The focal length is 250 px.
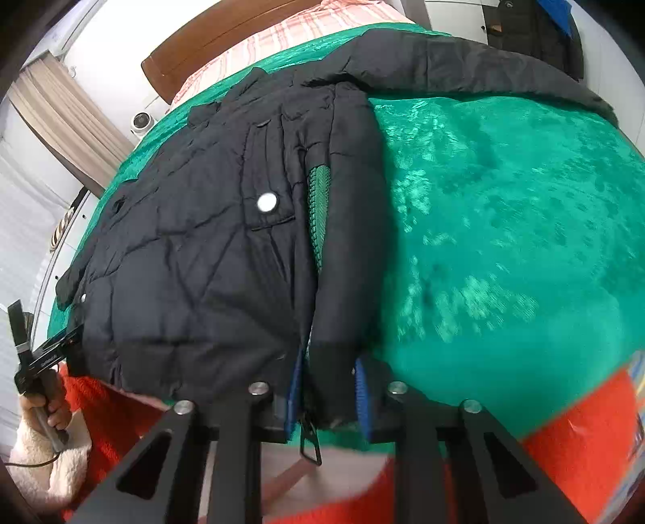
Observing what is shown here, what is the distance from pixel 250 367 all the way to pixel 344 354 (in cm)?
4.9

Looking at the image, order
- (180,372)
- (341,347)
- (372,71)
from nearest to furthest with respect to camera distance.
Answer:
1. (341,347)
2. (180,372)
3. (372,71)

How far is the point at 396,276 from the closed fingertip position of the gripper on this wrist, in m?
0.054

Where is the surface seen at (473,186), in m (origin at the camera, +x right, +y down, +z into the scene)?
(0.108, -0.066, 0.149)

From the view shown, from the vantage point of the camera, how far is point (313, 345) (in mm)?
109

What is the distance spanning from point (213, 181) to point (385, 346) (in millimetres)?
178

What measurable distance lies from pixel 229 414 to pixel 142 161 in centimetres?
90.5

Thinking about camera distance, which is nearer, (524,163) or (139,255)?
(524,163)

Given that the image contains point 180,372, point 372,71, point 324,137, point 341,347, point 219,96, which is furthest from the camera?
point 219,96

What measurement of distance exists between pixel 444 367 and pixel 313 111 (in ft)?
0.736

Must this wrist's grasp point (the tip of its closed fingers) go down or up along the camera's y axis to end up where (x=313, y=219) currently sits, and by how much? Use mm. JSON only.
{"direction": "up", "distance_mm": 69}

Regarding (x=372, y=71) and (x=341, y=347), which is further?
(x=372, y=71)

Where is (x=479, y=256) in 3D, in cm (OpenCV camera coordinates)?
(9.1, -1.2, 12.8)

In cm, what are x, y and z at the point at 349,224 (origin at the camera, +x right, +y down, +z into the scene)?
(1.3, -2.8, 13.0)

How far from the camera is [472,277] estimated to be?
125 millimetres

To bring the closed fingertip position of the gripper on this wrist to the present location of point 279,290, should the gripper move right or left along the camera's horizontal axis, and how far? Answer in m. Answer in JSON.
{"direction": "left", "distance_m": 0.025}

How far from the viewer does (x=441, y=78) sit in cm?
20.5

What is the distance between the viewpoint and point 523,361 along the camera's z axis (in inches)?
3.80

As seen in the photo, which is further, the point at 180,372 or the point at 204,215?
the point at 204,215

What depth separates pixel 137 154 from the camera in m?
0.697

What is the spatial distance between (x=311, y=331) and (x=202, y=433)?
6.9cm

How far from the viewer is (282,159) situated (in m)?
0.161

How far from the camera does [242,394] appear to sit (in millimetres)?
73

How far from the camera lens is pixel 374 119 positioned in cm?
17.4

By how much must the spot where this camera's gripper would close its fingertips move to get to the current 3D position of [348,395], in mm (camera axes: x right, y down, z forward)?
(10, 16, -26)

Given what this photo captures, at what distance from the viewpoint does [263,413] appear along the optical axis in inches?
2.72

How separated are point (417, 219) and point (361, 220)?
43mm
